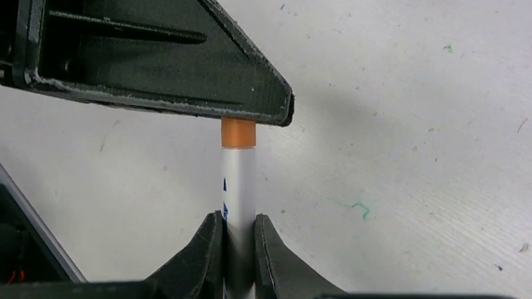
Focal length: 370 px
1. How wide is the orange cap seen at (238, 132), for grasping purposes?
Roughly 1.2 cm.
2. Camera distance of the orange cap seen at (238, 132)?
12.5 cm.
